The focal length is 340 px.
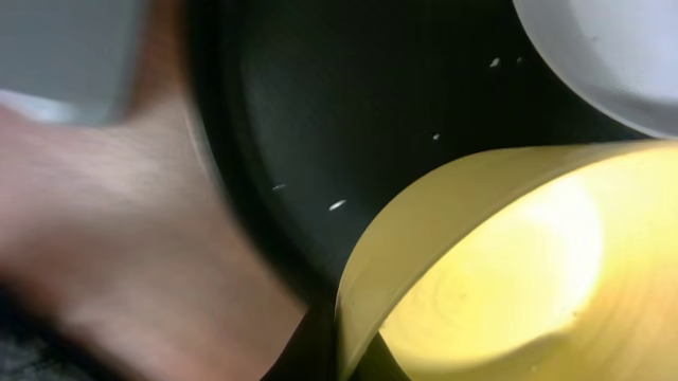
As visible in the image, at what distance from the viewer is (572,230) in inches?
4.49

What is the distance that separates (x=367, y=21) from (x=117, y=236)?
233 millimetres

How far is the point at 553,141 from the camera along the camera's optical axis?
0.537ft

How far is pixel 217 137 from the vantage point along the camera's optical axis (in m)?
0.20

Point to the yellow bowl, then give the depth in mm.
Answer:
(498, 276), 118 mm

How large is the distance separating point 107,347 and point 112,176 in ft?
0.48

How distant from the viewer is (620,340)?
114mm

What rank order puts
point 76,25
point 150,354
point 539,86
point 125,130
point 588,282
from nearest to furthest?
point 588,282 < point 539,86 < point 76,25 < point 125,130 < point 150,354

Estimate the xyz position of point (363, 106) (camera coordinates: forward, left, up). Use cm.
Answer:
(18.8, -1.5, 4.5)

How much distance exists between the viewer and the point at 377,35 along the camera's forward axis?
0.590 feet

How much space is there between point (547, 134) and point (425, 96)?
61 millimetres

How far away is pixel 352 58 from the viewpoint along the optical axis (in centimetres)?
18.6

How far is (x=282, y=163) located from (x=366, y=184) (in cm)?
5.3

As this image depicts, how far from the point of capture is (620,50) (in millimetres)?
148

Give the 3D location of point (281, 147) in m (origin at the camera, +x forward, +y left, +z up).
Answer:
(0.206, 0.033, 0.025)

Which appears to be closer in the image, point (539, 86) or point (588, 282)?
point (588, 282)

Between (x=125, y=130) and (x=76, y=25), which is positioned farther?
(x=125, y=130)

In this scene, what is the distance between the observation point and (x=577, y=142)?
0.16m
